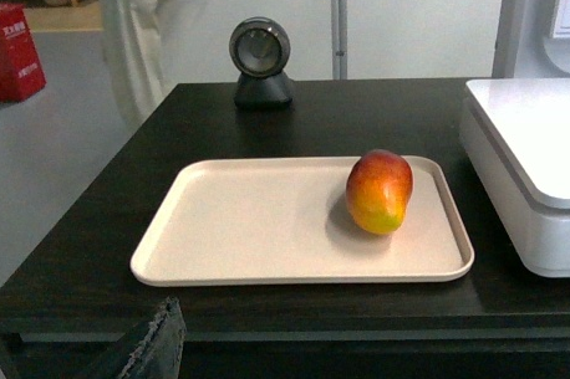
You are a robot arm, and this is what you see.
1. Is the dark red mango seen at (378, 191)'s width under 3.7in?
A) Yes B) No
A
2. What's the spatial distance between the beige tray seen at (240, 245) and the dark red mango seen at (378, 191)?
A) 5.5in B) 3.4in C) 8.8in D) 14.0in
A
3. Give the depth of the beige tray seen at (240, 245) relative to the camera.
A) 11.3in B) 18.6in
B
